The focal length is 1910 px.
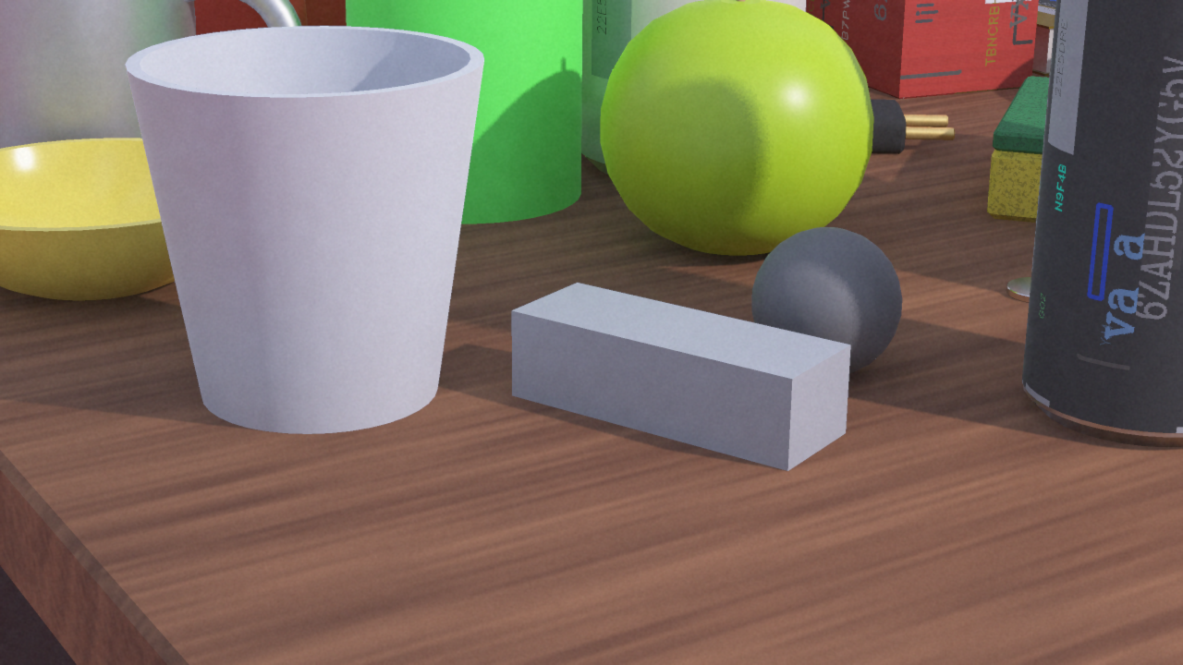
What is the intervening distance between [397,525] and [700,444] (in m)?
0.074

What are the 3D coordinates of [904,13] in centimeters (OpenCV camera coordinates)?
(12.0, -12.2, 73.1)

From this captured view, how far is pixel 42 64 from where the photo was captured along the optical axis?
0.557 meters

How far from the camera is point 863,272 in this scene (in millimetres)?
439

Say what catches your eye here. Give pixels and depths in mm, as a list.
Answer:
- cup (310,213): 396 mm
- ball (831,291): 436 mm

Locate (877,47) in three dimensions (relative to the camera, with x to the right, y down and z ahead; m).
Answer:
(0.112, -0.112, 0.752)

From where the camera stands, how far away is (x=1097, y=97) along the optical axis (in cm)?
39.8

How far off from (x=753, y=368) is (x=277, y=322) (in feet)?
0.333

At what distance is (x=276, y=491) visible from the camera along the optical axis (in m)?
0.392

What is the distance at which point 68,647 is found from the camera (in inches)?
15.08

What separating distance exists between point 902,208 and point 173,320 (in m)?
0.233

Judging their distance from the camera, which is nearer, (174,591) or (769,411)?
(174,591)

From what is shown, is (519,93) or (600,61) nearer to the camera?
(519,93)

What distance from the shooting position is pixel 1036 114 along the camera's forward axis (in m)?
0.598

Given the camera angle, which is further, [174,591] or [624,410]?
[624,410]

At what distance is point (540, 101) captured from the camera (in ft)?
1.879

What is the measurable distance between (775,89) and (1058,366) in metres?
0.125

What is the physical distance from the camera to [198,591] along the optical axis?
350mm
